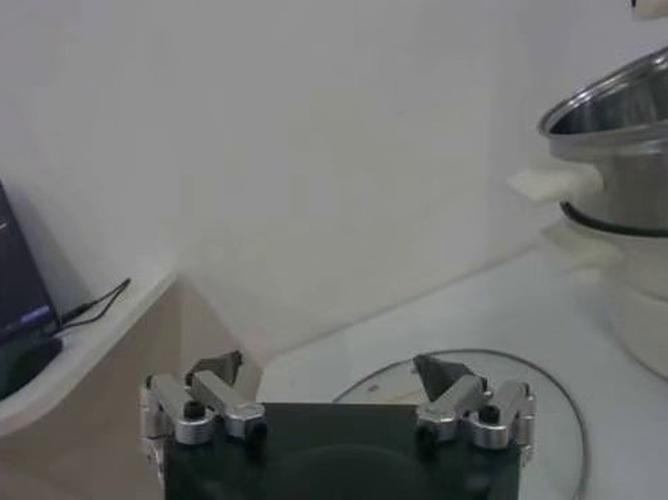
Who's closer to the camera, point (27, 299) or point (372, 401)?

In this photo, of point (27, 299) and point (372, 401), the one closer to the camera is point (372, 401).

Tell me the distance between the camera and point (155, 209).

The range from the camera to point (155, 209) is 668 mm.

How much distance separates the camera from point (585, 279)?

The picture puts point (585, 279) at a depth of 539 mm.

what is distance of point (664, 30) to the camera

Measured from the camera, point (664, 30) is 568 mm away.

